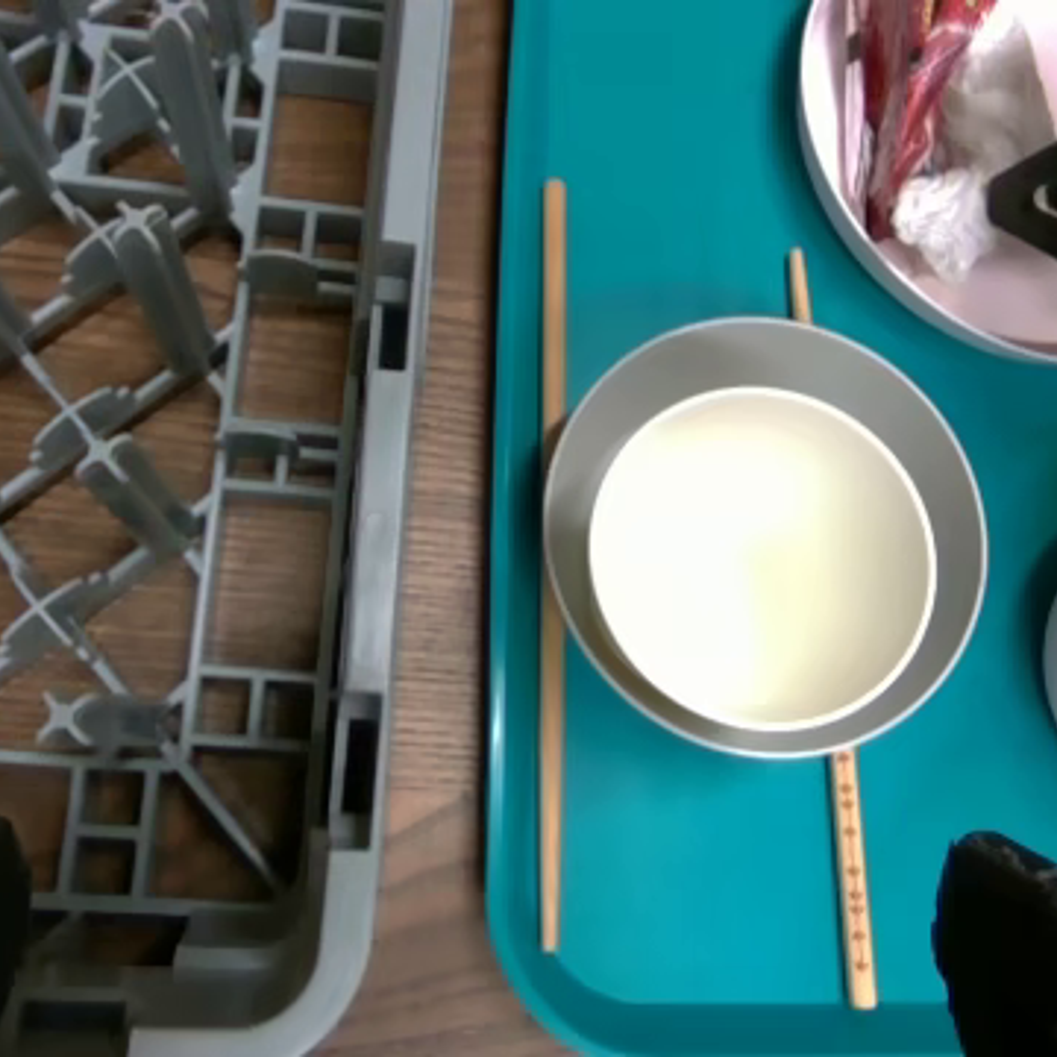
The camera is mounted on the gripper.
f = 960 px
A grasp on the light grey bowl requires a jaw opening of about 4.6 inches.
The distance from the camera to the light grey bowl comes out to 10.3 inches.
